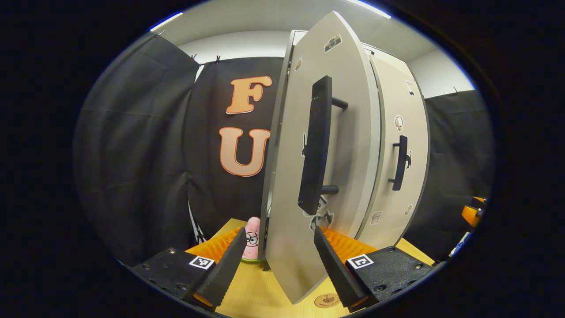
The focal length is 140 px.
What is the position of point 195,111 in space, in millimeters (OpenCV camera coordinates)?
(-557, -362, 737)

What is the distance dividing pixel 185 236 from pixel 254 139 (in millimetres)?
889

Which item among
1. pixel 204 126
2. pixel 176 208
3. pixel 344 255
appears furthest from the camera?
pixel 204 126

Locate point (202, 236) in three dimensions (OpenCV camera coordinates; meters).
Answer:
(-0.590, 0.637, 0.782)

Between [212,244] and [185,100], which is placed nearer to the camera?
[212,244]

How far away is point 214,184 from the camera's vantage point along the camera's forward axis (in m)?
0.819

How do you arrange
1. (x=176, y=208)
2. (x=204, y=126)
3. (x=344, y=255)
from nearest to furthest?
1. (x=344, y=255)
2. (x=176, y=208)
3. (x=204, y=126)

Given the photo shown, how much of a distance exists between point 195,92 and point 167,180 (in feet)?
2.202

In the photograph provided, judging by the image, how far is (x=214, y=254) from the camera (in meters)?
0.077

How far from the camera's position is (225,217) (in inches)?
33.13

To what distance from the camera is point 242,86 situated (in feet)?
2.588

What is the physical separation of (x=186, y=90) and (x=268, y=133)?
26.31 inches

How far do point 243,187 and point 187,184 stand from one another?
0.369m

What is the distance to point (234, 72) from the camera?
79.5cm

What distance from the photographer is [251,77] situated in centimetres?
79.4

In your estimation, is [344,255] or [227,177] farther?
[227,177]

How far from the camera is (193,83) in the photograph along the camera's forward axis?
0.719 m

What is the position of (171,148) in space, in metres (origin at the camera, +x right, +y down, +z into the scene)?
(-0.628, -0.079, 0.616)

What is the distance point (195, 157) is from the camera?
0.754 meters

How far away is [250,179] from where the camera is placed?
2.694 ft

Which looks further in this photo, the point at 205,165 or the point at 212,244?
the point at 205,165

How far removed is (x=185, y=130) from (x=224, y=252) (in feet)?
2.899

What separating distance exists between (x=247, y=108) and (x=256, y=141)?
0.779 ft
